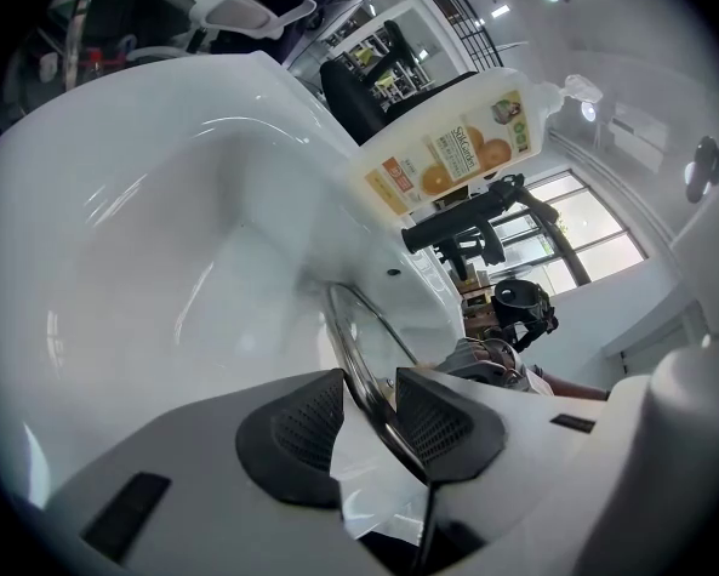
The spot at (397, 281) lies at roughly 297 mm from the camera.
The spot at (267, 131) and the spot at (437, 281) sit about 373 mm from each other.
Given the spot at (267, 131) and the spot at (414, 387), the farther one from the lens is the spot at (267, 131).
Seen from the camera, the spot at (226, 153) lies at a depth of 108 mm.
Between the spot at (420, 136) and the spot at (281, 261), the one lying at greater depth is the spot at (281, 261).
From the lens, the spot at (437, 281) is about 370 mm away.
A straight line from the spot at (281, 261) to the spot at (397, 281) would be 178 mm long.
